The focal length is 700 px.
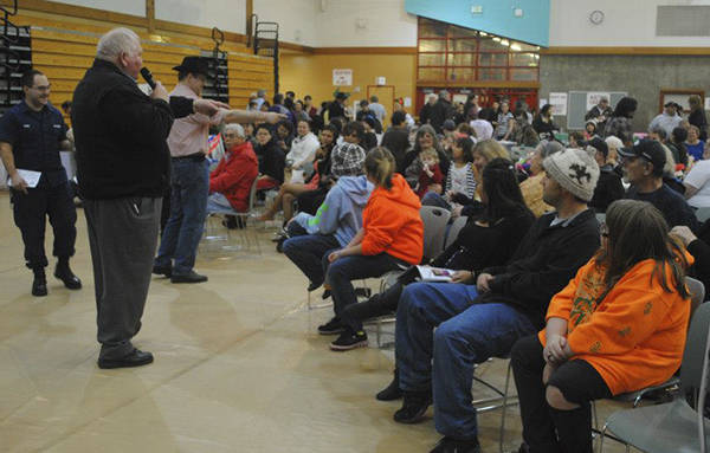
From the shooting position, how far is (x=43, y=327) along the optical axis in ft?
15.6

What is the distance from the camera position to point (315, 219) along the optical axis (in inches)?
197

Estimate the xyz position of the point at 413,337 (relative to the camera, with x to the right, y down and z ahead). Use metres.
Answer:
(0.28, 0.53, 3.33)

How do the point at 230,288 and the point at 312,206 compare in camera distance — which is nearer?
the point at 230,288

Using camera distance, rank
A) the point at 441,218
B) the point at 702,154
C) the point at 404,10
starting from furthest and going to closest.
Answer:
1. the point at 404,10
2. the point at 702,154
3. the point at 441,218

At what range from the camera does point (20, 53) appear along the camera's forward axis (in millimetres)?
12227

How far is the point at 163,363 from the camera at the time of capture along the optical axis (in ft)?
13.6

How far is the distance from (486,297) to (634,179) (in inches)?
58.9

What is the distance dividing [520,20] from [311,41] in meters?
6.68

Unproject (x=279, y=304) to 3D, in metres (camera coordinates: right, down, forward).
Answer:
(-0.59, 0.61, 5.43)

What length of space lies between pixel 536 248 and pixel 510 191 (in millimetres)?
508

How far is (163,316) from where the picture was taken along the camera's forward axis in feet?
16.6

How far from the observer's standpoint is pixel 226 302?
545cm

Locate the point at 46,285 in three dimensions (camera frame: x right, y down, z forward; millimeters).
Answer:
(-2504, 481, 5664)

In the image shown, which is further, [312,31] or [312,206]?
[312,31]

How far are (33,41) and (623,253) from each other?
12426 millimetres

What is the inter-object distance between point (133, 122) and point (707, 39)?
1928 cm

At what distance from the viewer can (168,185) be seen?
13.4 feet

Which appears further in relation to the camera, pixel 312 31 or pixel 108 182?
pixel 312 31

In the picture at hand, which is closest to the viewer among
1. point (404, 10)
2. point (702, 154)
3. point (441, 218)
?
point (441, 218)

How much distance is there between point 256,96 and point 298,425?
13492mm

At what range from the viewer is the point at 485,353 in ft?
9.78

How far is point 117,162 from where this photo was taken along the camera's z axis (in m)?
3.84
